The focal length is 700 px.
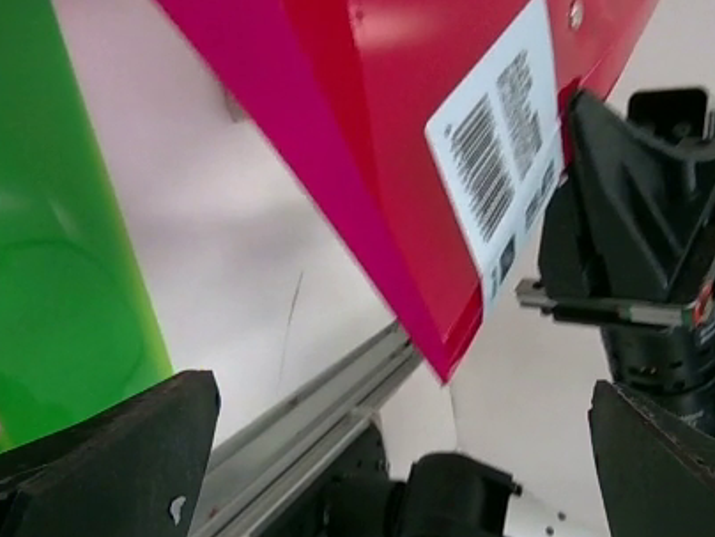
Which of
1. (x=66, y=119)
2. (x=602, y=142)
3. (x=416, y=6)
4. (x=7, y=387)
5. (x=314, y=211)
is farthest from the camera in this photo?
(x=314, y=211)

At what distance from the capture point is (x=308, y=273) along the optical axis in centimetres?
58.3

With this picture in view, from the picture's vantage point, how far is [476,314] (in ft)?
0.583

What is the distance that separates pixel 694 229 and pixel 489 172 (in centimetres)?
13.4

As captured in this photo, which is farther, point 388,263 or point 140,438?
point 388,263

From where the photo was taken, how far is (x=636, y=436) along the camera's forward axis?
4.35 inches

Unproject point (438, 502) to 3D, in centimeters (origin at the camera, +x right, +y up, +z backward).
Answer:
(5.8, -16.7, -48.5)

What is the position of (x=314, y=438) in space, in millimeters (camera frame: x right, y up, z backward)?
(-33, -135, -548)

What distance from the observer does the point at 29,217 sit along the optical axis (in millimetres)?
354

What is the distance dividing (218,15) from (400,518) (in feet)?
1.456

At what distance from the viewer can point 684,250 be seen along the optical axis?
25.7cm

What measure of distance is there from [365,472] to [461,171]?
1.617ft

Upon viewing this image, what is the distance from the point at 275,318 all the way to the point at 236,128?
0.140m

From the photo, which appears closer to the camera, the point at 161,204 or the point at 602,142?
the point at 602,142

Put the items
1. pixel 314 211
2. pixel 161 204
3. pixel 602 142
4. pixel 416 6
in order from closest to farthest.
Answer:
pixel 416 6 < pixel 602 142 < pixel 161 204 < pixel 314 211

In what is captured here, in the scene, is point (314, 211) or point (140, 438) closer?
point (140, 438)

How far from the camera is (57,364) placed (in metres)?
0.357

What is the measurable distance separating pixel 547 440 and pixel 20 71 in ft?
2.110

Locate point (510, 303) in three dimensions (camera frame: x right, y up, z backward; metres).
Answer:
(0.173, -0.040, -0.770)

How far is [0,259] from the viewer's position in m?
0.337

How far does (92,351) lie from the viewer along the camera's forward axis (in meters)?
0.376

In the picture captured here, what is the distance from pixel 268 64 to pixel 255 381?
400 mm

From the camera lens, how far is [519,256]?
0.648 ft
